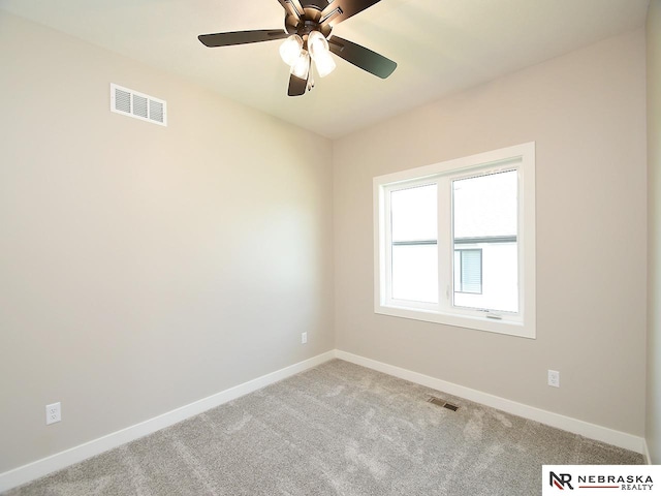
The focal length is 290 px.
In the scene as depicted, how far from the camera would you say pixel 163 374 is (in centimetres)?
231

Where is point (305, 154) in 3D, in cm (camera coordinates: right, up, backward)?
(-30, 109, -343)

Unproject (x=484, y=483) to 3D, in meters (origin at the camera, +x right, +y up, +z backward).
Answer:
(0.89, -1.35, -1.68)

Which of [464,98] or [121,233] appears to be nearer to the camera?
[121,233]

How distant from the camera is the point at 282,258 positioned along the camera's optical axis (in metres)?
3.18

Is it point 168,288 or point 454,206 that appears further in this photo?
point 454,206

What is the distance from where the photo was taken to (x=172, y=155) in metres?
2.38

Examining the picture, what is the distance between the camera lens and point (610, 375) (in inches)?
78.7

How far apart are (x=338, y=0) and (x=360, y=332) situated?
10.1 ft

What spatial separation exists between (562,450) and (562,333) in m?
0.77

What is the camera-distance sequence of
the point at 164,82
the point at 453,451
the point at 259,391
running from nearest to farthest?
the point at 453,451, the point at 164,82, the point at 259,391

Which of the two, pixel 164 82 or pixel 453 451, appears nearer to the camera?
pixel 453 451

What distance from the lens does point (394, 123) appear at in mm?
3150

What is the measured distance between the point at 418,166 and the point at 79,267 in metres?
2.92

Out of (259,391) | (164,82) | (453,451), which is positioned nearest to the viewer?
(453,451)

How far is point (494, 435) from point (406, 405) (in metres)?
0.68

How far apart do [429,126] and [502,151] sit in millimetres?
745

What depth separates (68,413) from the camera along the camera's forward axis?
1891 mm

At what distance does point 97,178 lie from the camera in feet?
6.63

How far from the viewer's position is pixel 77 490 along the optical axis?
5.46 ft

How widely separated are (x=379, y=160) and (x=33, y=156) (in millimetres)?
2835

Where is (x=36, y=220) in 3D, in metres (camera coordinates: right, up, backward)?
(-1.81, 0.17, -1.80)

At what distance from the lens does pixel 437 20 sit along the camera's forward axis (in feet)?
6.03
